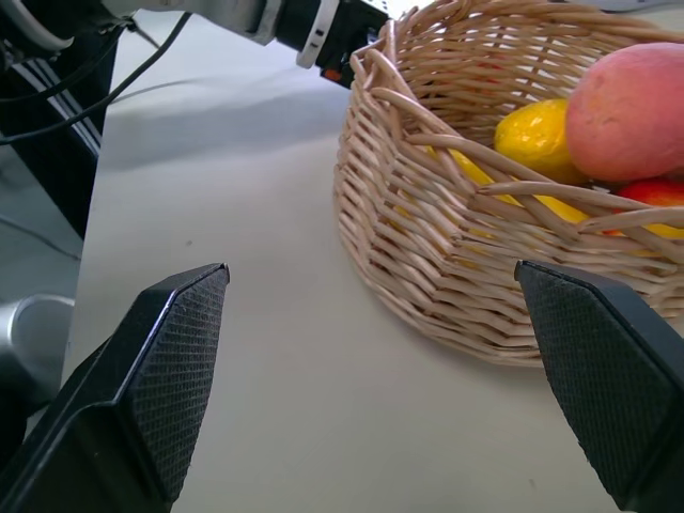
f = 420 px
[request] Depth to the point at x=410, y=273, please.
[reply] The camera is 19 cm from the point at x=410, y=273.
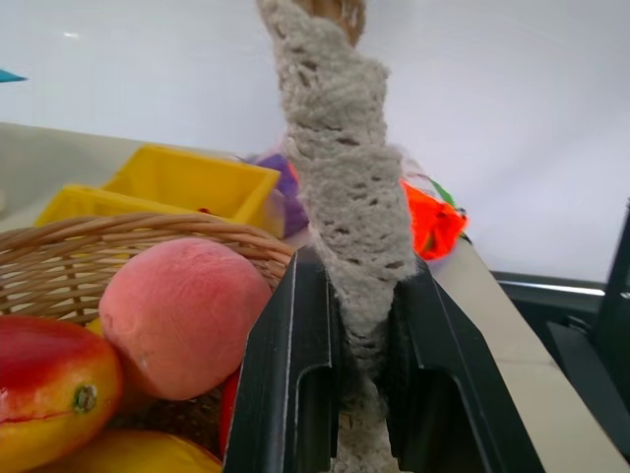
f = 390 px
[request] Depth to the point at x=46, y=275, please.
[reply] The camera is 20 cm from the point at x=46, y=275.
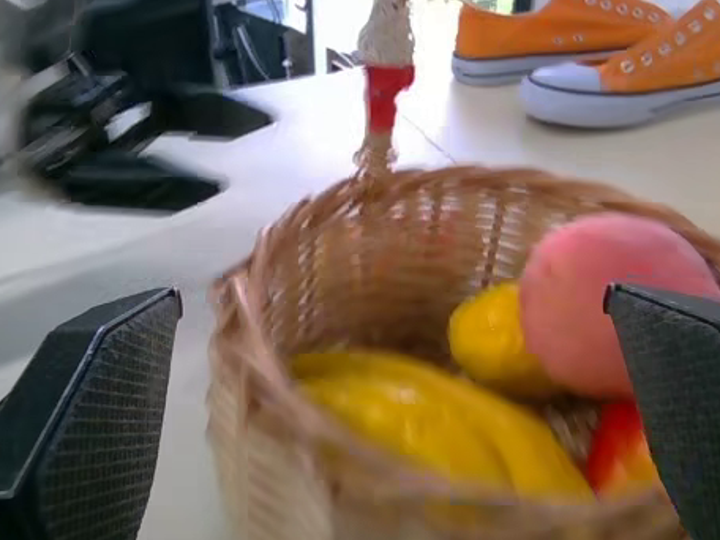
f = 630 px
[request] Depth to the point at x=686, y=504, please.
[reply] The camera is 8 cm from the point at x=686, y=504.
